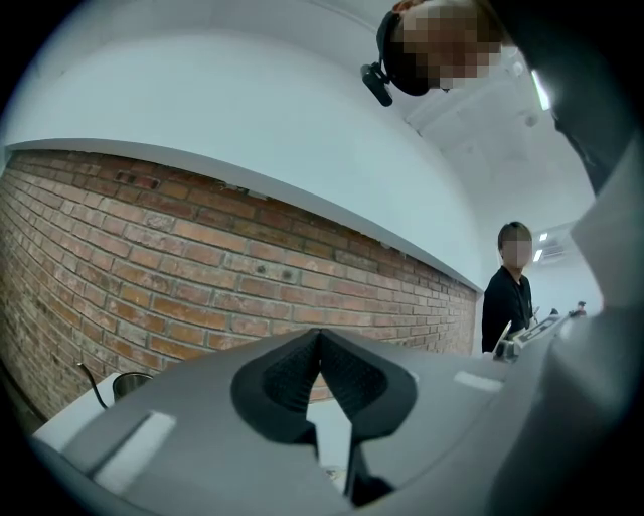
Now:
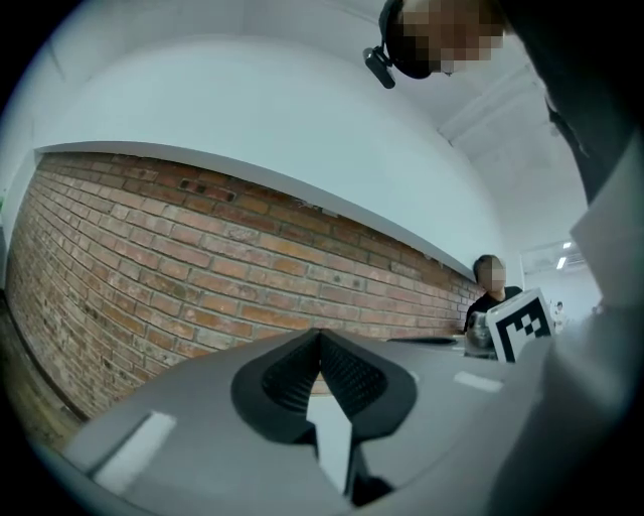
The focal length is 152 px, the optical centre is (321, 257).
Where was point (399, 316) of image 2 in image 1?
[349, 314]
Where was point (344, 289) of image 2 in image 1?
[270, 281]
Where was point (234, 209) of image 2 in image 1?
[156, 196]
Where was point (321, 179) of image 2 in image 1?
[232, 154]
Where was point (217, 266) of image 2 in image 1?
[134, 256]
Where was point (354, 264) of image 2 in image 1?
[285, 252]
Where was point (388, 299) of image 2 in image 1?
[332, 294]
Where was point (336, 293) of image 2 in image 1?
[260, 287]
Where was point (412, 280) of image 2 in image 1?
[364, 272]
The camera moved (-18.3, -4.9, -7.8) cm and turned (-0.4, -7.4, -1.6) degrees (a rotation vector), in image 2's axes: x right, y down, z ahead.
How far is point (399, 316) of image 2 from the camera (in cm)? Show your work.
Match in image 1: (349, 314)
Lens distortion: too large to triangulate
Depth ≈ 61.8 cm
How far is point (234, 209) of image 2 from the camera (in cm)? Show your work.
Match in image 1: (156, 196)
Lens distortion: too large to triangulate
Depth ≈ 46.1 cm
